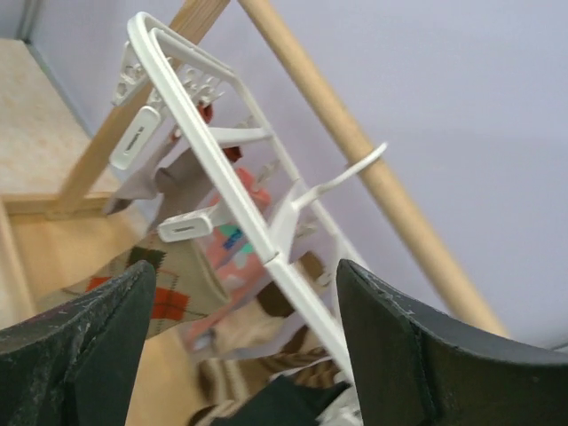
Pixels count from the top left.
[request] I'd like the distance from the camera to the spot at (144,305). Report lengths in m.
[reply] 0.129 m
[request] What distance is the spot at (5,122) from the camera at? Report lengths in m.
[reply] 0.766 m
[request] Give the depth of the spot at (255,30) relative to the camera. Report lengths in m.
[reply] 0.694 m
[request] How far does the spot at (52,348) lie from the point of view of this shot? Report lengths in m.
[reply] 0.070 m
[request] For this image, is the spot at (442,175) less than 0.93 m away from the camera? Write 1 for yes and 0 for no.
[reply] 1
